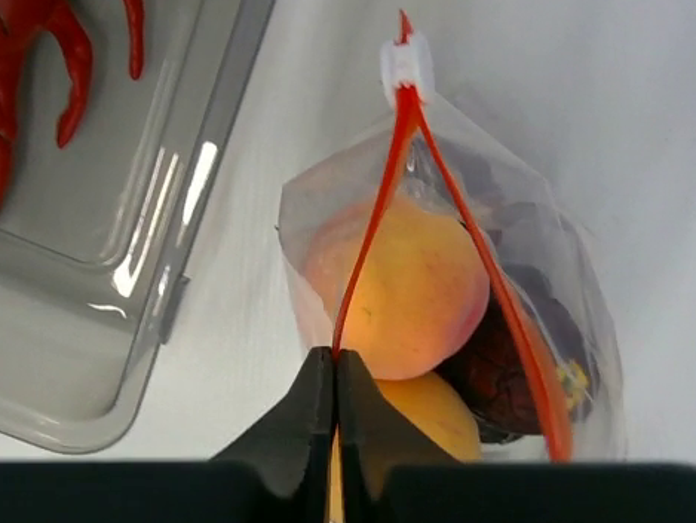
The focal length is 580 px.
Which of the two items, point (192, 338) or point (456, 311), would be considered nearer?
point (456, 311)

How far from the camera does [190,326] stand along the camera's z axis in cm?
37.4

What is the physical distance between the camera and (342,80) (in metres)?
0.33

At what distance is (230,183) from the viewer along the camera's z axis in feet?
1.15

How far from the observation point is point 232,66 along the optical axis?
0.33m

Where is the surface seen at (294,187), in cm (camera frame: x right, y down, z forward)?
(-3.1, -4.3, 34.2)

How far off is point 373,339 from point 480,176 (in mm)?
155

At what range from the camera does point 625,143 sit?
1.084 ft

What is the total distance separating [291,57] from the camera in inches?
12.98

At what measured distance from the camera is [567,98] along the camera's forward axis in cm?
32.6

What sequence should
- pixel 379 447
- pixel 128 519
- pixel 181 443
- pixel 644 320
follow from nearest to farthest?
pixel 128 519 < pixel 379 447 < pixel 644 320 < pixel 181 443

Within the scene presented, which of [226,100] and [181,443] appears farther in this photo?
[181,443]

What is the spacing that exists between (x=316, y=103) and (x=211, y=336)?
16.1cm

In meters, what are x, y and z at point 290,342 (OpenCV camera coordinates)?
(-0.037, 0.052, 0.373)

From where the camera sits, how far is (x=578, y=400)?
0.24 meters

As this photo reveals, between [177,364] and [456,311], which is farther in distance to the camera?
[177,364]

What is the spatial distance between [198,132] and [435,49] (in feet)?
0.47

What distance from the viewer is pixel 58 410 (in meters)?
0.30

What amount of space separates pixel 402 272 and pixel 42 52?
256mm

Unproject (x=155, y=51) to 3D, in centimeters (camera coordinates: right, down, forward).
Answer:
(-10.8, -11.8, 32.9)

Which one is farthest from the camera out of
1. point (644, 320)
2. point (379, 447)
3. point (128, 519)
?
point (644, 320)

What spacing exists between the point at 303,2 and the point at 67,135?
15.2 cm

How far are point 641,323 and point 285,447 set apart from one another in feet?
1.08
